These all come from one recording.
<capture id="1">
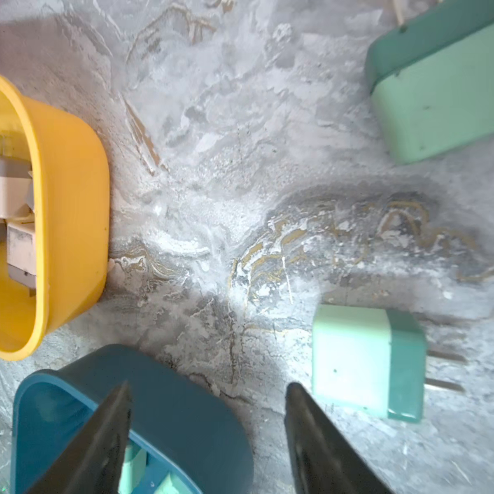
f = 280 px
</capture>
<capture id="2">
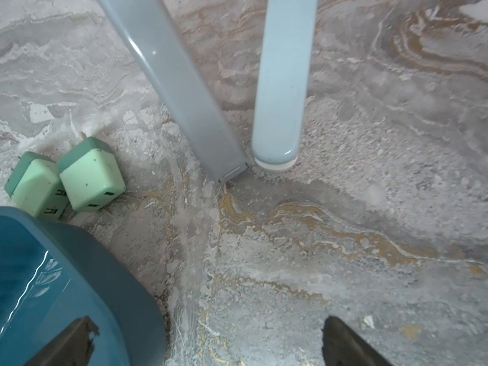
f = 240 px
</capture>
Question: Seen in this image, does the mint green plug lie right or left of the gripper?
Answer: left

